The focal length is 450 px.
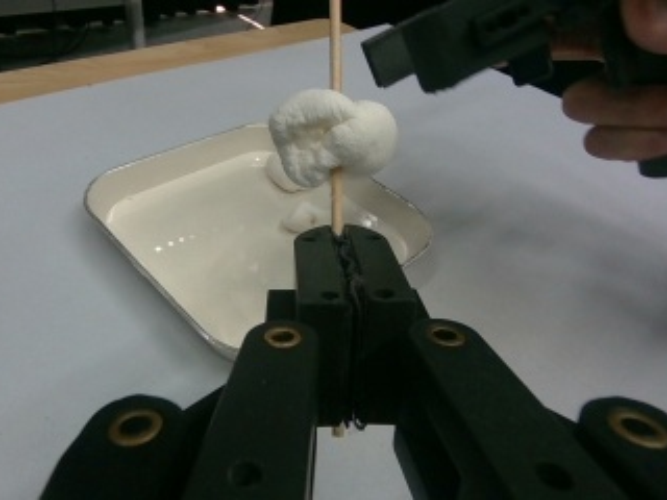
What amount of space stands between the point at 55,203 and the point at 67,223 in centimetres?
2.1

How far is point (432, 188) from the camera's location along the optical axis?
32.8 centimetres

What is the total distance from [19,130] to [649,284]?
16.42 inches

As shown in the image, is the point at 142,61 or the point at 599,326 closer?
the point at 599,326

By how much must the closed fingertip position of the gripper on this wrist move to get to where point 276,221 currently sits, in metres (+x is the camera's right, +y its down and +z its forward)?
(-0.034, -0.024, 0.152)

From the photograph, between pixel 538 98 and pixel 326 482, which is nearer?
pixel 326 482

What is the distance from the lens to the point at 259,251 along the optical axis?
24.6cm

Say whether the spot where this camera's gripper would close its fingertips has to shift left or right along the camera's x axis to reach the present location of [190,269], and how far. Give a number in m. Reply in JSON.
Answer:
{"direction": "left", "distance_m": 0.073}

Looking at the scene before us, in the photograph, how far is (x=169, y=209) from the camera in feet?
0.837

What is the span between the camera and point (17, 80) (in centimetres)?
36.8

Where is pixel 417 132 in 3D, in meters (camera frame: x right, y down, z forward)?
(0.070, -0.099, 0.386)

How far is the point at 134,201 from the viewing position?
255 mm

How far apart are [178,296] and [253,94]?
0.231 meters

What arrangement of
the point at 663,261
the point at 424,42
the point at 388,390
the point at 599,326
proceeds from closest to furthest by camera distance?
the point at 388,390, the point at 424,42, the point at 599,326, the point at 663,261

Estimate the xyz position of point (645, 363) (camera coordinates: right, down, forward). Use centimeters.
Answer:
(15.8, 5.8, 24.4)

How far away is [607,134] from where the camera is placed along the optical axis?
219 millimetres

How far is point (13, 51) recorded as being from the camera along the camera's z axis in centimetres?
157.2

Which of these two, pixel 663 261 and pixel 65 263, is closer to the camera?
pixel 65 263

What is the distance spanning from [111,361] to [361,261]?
0.467ft

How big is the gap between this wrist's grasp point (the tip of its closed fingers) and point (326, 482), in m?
0.095

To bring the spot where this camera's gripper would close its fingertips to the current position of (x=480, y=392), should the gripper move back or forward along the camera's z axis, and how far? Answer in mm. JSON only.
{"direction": "back", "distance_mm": 53}

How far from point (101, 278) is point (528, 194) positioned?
294mm

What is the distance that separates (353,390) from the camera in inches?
3.18

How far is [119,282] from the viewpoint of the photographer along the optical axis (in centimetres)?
21.3

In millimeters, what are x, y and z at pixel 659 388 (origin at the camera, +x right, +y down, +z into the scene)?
(158, 68, 234)

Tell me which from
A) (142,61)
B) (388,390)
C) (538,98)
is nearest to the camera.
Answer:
(388,390)

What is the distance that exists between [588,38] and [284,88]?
0.846 ft
